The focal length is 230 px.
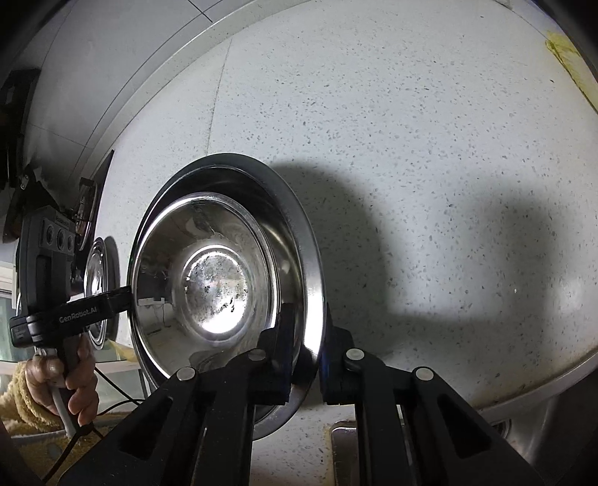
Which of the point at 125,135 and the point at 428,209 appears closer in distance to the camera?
the point at 428,209

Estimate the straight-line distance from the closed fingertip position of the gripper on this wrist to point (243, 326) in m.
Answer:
0.04

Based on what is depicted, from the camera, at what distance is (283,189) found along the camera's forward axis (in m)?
0.10

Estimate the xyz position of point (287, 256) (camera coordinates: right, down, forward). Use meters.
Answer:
(-0.006, 0.001, 0.121)

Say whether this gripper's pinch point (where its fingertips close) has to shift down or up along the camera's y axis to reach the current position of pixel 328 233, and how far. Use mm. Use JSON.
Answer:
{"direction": "up", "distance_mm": 48}

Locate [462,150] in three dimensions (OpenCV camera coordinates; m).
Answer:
(0.090, -0.058, 0.097)

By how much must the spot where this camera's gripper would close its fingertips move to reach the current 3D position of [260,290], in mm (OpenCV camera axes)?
(-25, -14, 8)

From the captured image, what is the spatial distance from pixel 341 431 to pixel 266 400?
0.235 feet

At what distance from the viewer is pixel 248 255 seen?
0.14 m

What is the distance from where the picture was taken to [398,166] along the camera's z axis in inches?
4.44

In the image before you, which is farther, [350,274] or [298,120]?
[298,120]

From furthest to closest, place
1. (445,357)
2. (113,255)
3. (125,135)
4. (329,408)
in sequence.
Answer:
1. (125,135)
2. (113,255)
3. (329,408)
4. (445,357)

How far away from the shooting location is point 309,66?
0.15 meters

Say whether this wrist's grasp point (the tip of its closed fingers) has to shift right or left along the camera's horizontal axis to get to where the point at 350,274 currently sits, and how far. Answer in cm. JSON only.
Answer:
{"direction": "right", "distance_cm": 2.4}

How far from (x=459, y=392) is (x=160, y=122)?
0.45 m

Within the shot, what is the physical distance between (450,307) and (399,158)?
83 millimetres

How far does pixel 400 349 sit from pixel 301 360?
0.05 meters

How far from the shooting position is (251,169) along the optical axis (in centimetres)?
11.3

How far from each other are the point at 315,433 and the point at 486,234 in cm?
14.7

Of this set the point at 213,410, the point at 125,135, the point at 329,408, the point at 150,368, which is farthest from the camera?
the point at 125,135

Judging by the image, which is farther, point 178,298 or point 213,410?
point 178,298

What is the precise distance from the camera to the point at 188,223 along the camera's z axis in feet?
0.47

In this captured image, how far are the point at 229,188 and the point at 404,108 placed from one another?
0.398 feet

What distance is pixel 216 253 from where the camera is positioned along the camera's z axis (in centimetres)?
15.3

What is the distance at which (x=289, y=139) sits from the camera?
147 mm

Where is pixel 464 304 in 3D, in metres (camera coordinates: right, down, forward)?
(0.079, 0.024, 0.089)

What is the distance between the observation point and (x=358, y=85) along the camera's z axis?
130 millimetres
